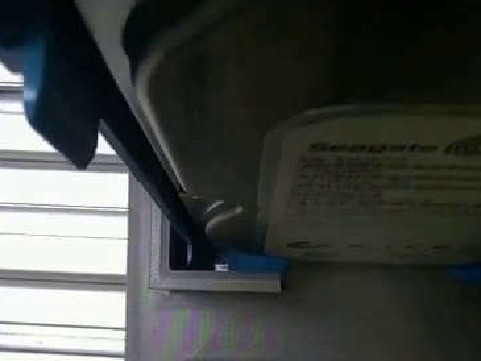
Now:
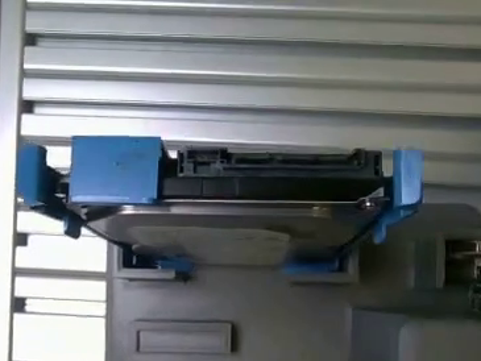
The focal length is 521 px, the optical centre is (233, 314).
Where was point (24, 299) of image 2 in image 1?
out of view
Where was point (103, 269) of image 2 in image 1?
[121, 274]
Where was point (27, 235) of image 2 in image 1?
out of view
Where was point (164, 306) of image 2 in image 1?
[235, 339]
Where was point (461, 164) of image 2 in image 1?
out of view
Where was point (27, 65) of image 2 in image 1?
out of view
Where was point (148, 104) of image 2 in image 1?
out of view
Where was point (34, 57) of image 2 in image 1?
out of view
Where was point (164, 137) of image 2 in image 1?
hidden
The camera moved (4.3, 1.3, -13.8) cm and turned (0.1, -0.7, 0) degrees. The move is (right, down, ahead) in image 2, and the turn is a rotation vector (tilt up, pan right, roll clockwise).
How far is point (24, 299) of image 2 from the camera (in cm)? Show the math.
Match in image 1: out of view, so can't triangulate
Estimated depth ≈ 31.9 cm
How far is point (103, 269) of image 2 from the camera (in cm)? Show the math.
Match in image 1: (121, 274)
Lens distortion: small
With the camera's turn undone = (121, 274) rotated by (-0.1, 0.7, 0) degrees = (128, 275)
Disparity in x = 128 − 103 = 25 px
Pixels from centre = 128 − 233 = -105 px
Depth = (focal length × move right − pixels from centre × move ahead) ÷ disparity = (521 × 4.3 − (-105) × (-13.8)) ÷ 25 = (2240.3 − 1449) ÷ 25 = 791.3 ÷ 25 = 31.7 cm
